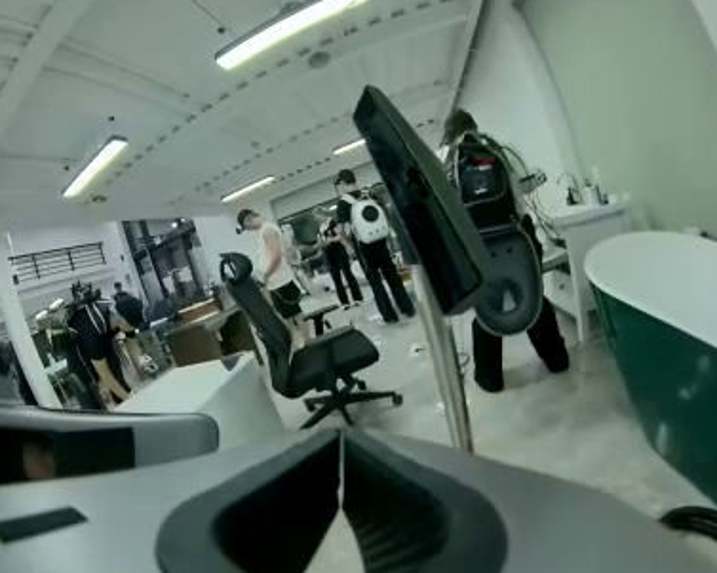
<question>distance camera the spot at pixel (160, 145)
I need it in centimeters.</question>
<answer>283 centimeters</answer>
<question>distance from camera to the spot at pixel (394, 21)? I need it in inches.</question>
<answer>83 inches</answer>
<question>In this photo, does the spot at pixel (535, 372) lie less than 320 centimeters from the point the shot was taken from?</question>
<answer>Yes</answer>
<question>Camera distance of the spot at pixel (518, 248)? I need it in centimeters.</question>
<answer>113 centimeters</answer>
